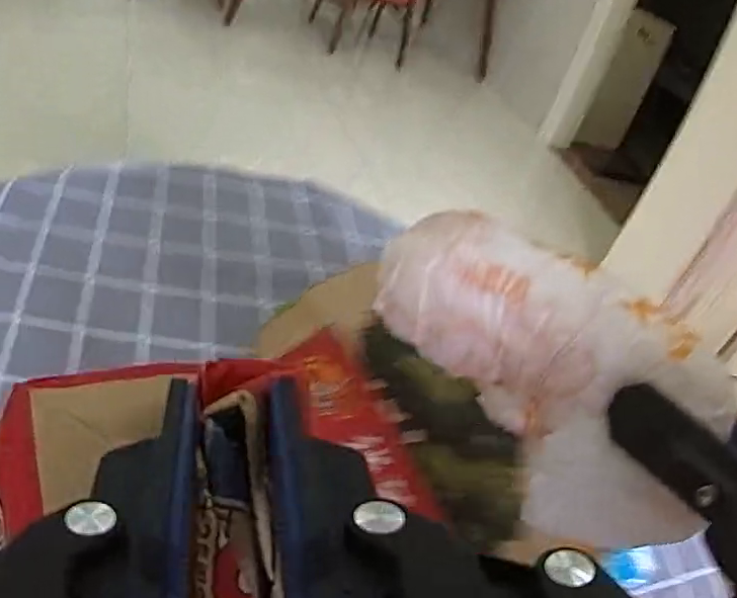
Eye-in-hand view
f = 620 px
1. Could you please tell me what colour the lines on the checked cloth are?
White or pale grey
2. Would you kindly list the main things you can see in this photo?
Black grippers, packaging, a wrapped bundle, checked cloth, furniture legs, doorway
3. Give me the depth of the point at 26,485. Tell me briefly.
The point at 26,485 is at a depth of 10.7 centimeters.
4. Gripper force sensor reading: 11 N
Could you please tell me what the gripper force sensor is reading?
The gripper force sensor is reading 11 N.
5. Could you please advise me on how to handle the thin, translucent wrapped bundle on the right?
Please grip it gently and lift it slowly so the thin wrapping doesn't tear.
6. Looking at this photo, what's the depth of the white plastic bag at 506,314? Answer in a sentence.
In camera coordinates, the white plastic bag at 506,314 has a depth of 17.9 centimeters.
7. Which one's further back, the point at 291,75 or the point at 472,519? Answer in a sentence.
In terms of distance to the camera, between the point at 291,75 and the point at 472,519 the larger belongs to the point at 291,75.
